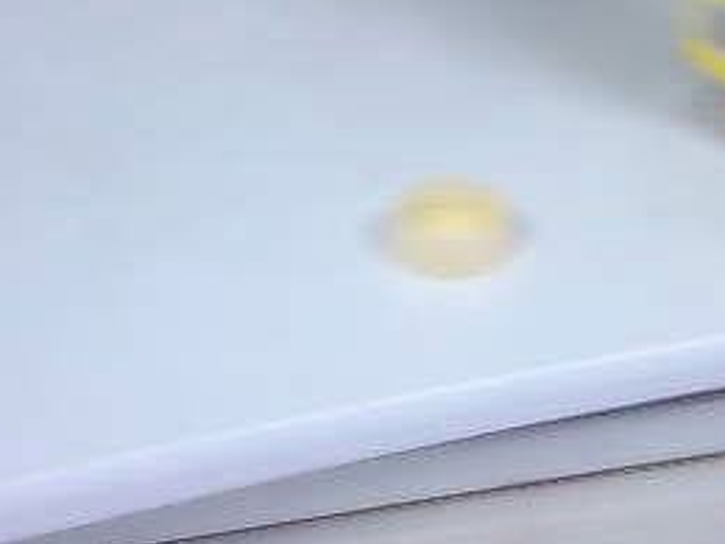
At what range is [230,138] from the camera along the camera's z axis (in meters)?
0.421

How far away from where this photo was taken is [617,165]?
39.9 cm

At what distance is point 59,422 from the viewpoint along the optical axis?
0.314m

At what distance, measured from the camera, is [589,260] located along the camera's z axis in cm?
35.6

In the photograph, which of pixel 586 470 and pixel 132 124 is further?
pixel 132 124

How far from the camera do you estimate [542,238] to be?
1.201ft

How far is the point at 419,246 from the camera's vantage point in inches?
13.84

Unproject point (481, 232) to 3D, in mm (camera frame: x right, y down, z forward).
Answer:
(33, -11, 351)

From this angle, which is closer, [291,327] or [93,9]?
[291,327]

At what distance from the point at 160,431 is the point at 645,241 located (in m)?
0.146

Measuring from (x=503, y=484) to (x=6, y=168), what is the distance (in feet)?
0.596

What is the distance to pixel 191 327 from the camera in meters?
0.341

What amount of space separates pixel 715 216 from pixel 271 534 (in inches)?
6.17

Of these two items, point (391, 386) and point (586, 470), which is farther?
point (586, 470)

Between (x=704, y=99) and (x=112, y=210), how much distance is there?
7.52 inches

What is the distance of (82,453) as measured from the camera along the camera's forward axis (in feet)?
1.003

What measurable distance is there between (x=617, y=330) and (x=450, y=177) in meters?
0.089

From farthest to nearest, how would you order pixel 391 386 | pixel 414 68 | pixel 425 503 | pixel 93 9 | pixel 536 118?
1. pixel 93 9
2. pixel 414 68
3. pixel 536 118
4. pixel 425 503
5. pixel 391 386

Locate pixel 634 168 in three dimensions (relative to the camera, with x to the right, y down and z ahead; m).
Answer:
(0.086, -0.033, 0.397)

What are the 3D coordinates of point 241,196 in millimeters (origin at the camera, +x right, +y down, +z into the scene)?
(-36, -23, 392)

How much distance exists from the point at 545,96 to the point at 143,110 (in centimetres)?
13.6

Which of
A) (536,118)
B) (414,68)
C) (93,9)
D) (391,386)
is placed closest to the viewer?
(391,386)

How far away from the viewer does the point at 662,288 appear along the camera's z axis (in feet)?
1.129
